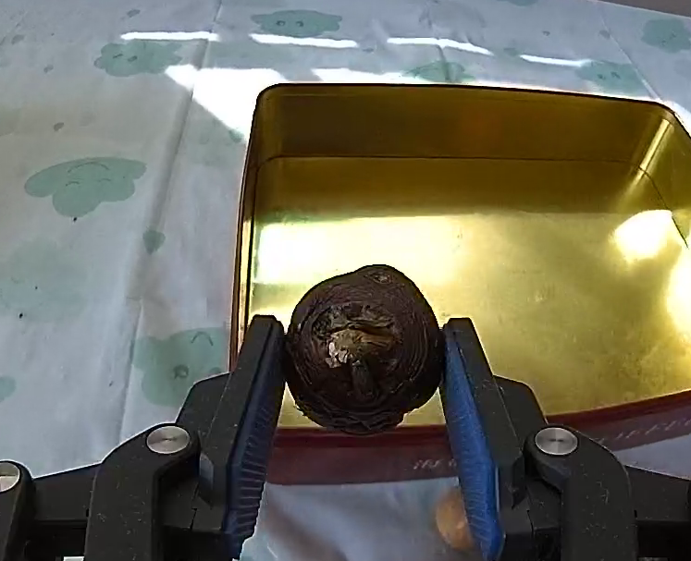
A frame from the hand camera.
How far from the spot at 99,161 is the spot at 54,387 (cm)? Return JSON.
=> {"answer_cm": 13.9}
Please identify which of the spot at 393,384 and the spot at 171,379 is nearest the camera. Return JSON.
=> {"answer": "spot at 393,384"}
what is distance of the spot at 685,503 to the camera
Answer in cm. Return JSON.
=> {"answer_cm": 6.7}
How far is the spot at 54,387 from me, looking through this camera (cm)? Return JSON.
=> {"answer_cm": 21.3}
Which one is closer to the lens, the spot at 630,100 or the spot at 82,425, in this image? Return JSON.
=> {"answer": "spot at 82,425"}
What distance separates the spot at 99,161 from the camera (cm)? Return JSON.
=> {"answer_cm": 29.4}
